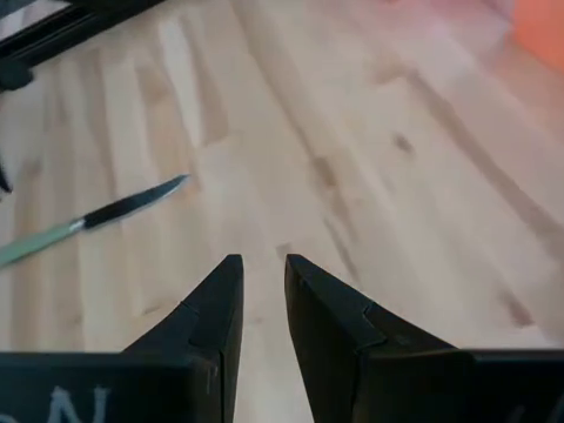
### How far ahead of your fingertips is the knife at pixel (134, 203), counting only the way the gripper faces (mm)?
253 mm

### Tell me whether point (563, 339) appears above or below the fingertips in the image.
Below

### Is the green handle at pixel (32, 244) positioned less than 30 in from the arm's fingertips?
Yes

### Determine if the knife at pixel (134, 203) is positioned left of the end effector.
Yes

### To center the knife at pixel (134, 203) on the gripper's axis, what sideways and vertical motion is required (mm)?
Left: 107 mm / down: 69 mm

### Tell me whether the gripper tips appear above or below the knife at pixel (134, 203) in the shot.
Below

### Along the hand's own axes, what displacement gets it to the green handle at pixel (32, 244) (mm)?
Left: 215 mm / down: 113 mm / forward: 252 mm

